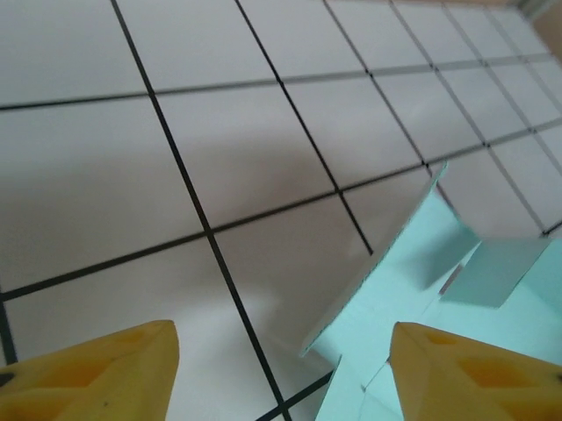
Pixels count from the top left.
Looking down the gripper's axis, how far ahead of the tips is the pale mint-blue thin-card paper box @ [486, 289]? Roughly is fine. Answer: 6 centimeters
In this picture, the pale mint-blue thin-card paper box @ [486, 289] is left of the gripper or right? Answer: right
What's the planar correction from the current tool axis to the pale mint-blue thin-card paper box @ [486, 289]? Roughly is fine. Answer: 10 centimeters right / 3 centimeters down
